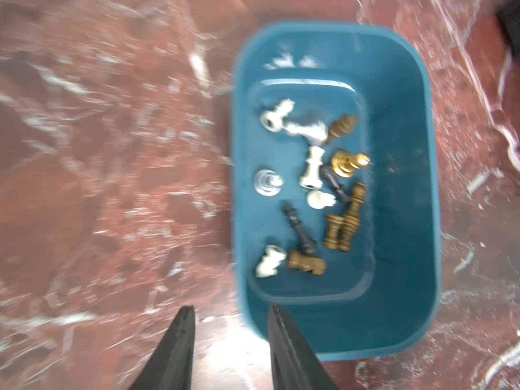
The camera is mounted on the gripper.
If you ran np.flipud on the photo, which side would the teal storage box near <364, 310> appear on, left or right?
right

Dragging the teal storage box near <364, 310> to the right in the image: toward the centre or away from the centre?
away from the centre

